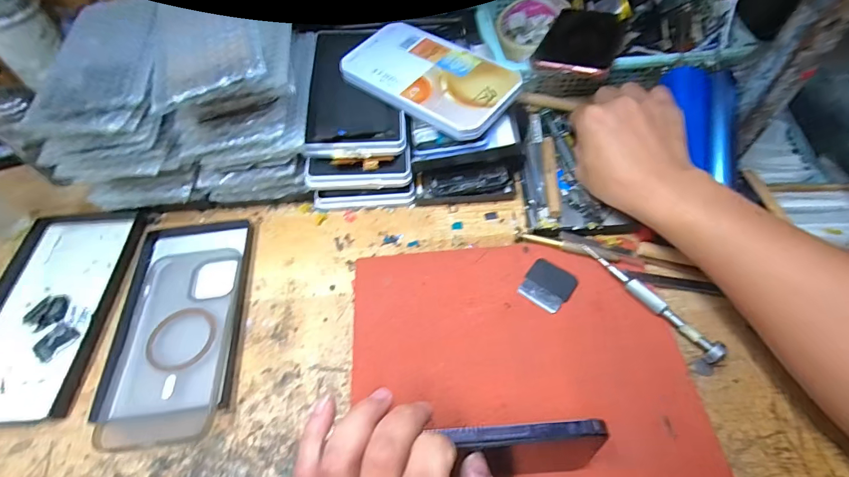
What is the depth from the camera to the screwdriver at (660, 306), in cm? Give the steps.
Edges: (584, 244), (716, 364)
True size across the line of sight: about 14.5 cm
Apparent size = sqrt((716 - 584)^2 + (364 - 244)^2) = 178 px
Focal length: about 410 px
Depth = focal length * true size / apparent size = 410 * 14.5 / 178 = 33.4 cm
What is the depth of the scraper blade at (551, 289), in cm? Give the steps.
Edges: (526, 272), (569, 298)
True size across the line of sight: about 4.3 cm
Apparent size = sqrt((569 - 526)^2 + (298 - 272)^2) = 50 px
Depth = focal length * true size / apparent size = 410 * 4.3 / 50 = 35.3 cm
